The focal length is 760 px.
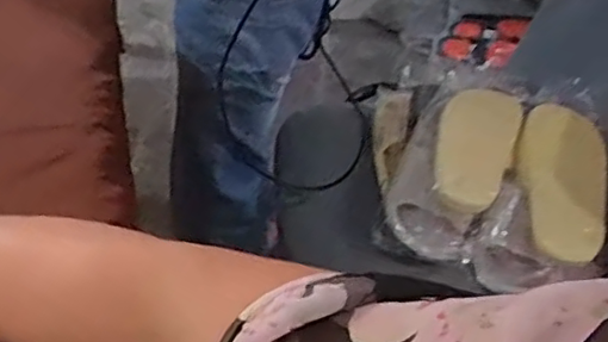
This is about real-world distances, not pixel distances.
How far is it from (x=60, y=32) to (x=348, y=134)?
0.54 metres

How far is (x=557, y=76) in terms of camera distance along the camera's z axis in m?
1.17

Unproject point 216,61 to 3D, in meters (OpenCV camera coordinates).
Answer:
(-0.112, -0.141, 0.968)

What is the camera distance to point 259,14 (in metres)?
0.93

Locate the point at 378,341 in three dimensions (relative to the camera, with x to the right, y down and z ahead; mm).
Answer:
(31, 72, 318)

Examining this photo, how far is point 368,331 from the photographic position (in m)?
0.33

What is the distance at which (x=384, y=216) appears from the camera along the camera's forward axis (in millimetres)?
1044

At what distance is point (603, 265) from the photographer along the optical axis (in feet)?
3.24

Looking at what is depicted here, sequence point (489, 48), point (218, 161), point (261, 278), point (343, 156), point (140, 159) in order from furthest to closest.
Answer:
point (489, 48) → point (140, 159) → point (343, 156) → point (218, 161) → point (261, 278)

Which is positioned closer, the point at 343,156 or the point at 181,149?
the point at 181,149

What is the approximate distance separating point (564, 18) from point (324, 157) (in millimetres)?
438

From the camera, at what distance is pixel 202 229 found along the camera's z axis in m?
1.18

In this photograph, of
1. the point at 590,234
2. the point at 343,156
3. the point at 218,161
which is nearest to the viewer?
the point at 590,234

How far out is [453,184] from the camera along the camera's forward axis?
3.238 feet

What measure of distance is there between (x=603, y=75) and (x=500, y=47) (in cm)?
122.1

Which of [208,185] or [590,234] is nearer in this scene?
[590,234]

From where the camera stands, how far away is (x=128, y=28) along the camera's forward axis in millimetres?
2545

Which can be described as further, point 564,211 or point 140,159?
point 140,159

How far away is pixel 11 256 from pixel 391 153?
2.653ft

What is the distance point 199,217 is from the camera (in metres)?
1.16

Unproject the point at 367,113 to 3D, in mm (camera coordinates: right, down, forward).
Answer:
(105, -94, 1248)

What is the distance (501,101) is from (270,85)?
349 mm

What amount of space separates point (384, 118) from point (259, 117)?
0.820 feet
